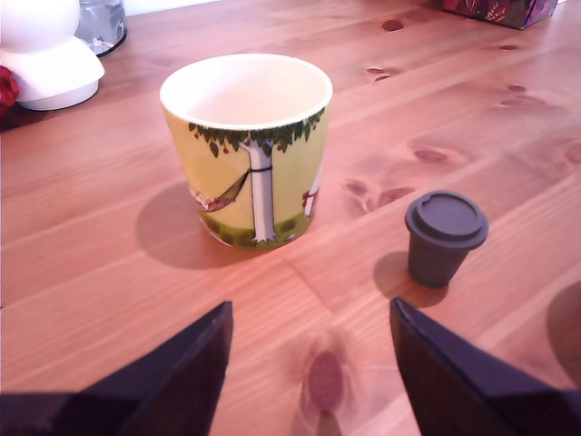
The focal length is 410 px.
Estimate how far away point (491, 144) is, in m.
0.306
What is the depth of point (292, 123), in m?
0.177
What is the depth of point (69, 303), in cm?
20.1
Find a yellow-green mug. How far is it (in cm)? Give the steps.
Position in the image: (247, 115)
Endpoints: (246, 54), (246, 246)
Apparent size = 246 - 54 = 192 px
True size: about 10.7 cm
Depth = focal length * true size / apparent size = 410 * 10.7 / 192 = 22.8 cm
